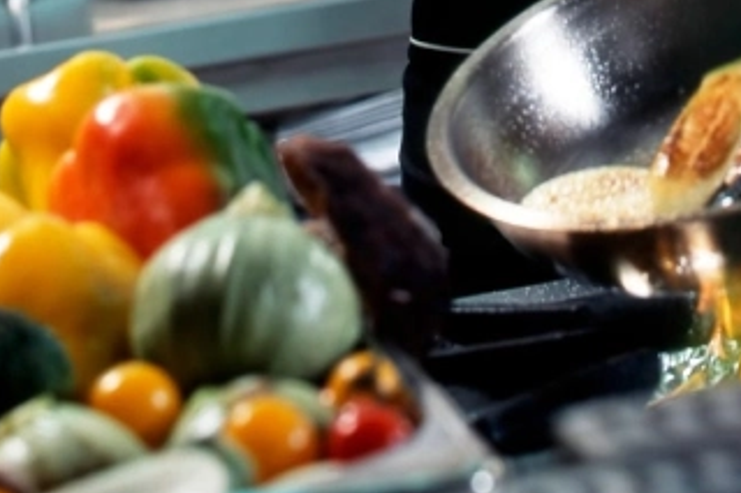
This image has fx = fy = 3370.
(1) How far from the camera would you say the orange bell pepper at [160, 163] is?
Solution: Approx. 137 centimetres
